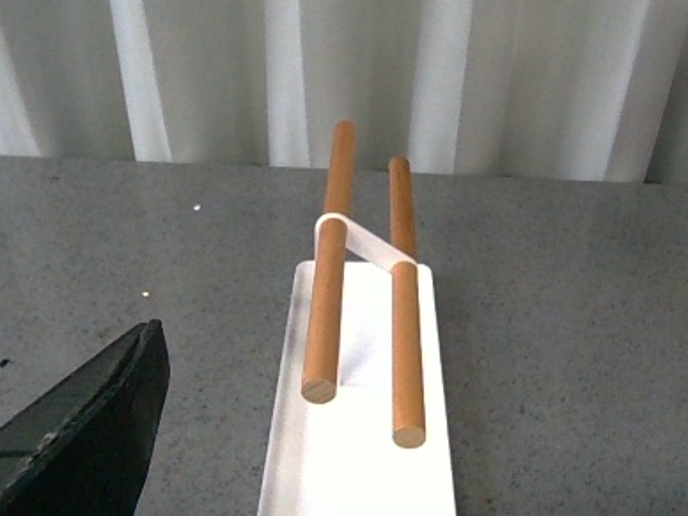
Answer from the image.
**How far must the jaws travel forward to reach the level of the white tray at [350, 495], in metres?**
roughly 0.179 metres

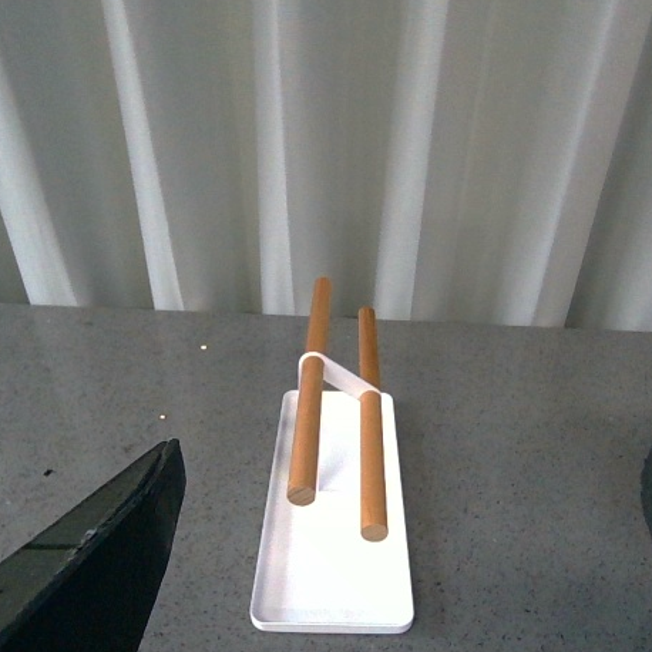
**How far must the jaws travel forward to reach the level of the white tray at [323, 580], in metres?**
roughly 0.178 metres

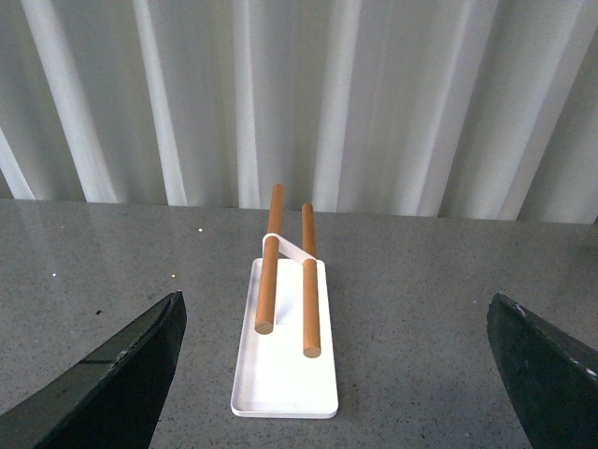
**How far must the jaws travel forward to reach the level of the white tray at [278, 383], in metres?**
roughly 0.179 metres

